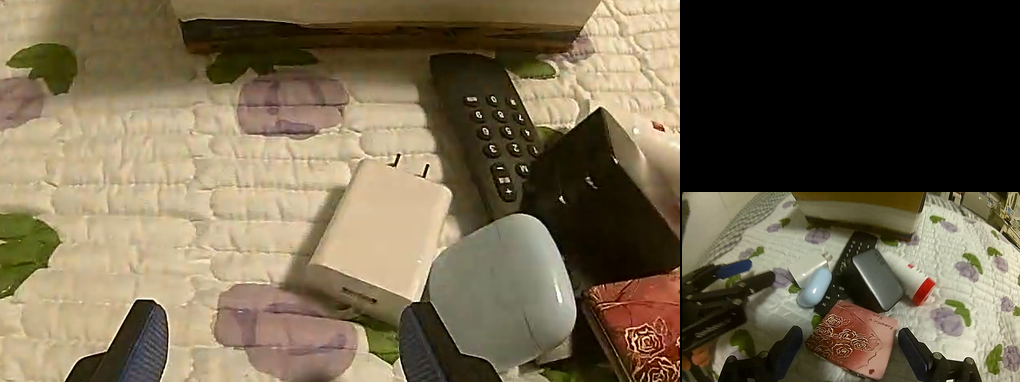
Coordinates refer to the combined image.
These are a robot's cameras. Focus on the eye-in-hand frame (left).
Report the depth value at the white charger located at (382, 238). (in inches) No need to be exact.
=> About 7 inches
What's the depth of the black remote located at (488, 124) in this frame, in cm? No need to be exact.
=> About 20 centimetres
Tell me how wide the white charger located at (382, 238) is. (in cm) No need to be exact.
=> About 4 centimetres
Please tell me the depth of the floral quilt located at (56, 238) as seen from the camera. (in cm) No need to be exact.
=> About 18 centimetres
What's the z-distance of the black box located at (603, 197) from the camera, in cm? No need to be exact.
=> About 15 centimetres
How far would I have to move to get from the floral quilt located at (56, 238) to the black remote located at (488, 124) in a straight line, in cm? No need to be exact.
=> About 18 centimetres
